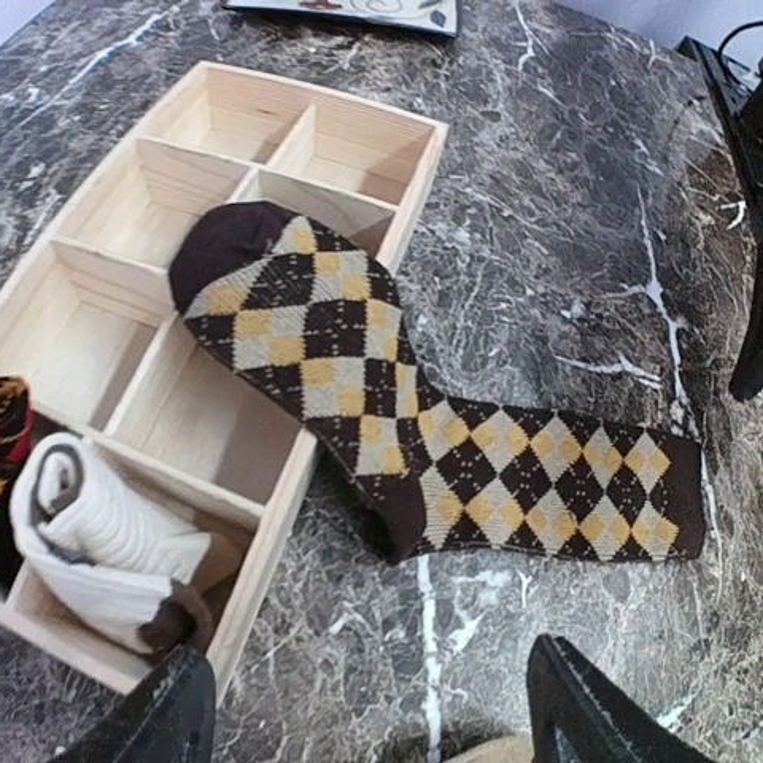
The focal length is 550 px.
<question>Suppose the robot wants the tray seen at (81, 321) dead centre in its view. Should it rotate the camera right or left?
A: left B: right</question>
<answer>A</answer>
<question>With the camera held level facing south, which way from centre lies the tray seen at (81, 321), west or east?
A: west B: east</question>
<answer>B</answer>
